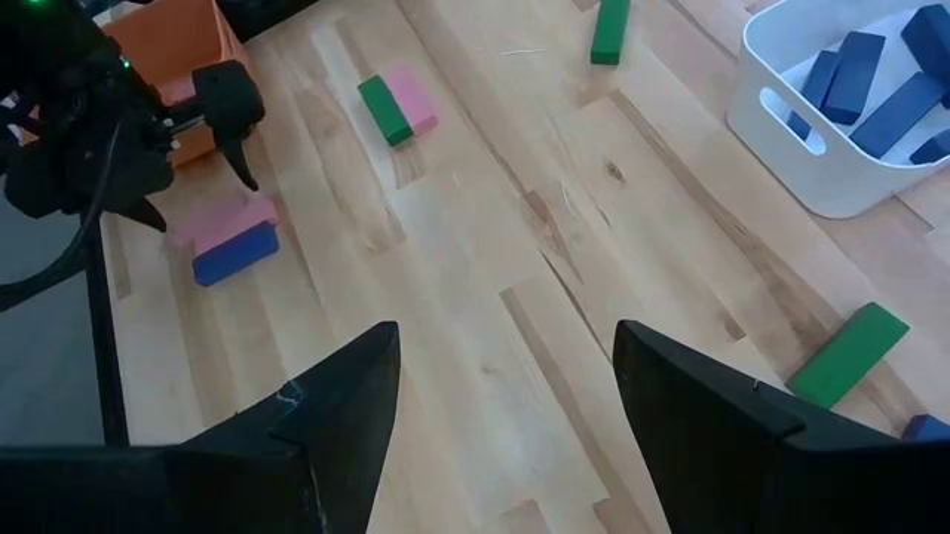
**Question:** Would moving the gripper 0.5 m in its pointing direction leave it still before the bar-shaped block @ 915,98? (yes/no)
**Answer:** No

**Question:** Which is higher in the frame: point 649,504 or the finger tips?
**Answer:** The finger tips

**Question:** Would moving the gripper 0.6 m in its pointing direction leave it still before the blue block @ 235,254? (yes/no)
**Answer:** No

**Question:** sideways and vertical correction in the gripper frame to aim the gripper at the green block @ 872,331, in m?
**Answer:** 0.233 m right, 0.085 m down

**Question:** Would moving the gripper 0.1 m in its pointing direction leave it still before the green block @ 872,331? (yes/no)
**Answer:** Yes

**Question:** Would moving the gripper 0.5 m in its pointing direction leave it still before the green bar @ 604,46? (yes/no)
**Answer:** No

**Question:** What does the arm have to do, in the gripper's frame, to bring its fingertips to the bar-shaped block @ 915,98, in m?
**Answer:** 0.299 m right, 0.046 m up, 0.259 m forward

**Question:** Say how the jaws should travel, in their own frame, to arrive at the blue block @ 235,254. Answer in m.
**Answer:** 0.216 m left, 0.083 m down, 0.297 m forward

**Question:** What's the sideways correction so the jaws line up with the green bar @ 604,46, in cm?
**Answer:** 10.3 cm right

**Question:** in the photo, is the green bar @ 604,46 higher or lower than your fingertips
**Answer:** Higher

